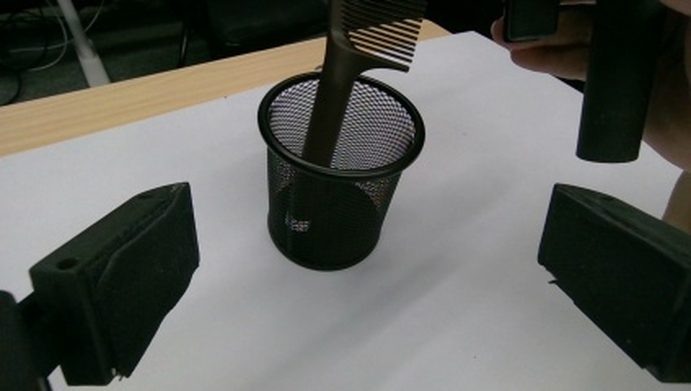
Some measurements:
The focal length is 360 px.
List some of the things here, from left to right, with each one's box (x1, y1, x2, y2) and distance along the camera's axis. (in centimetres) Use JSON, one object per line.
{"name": "black mesh pen holder", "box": [257, 73, 424, 270], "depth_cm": 19.9}
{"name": "dark brown comb", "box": [301, 0, 427, 166], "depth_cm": 18.1}

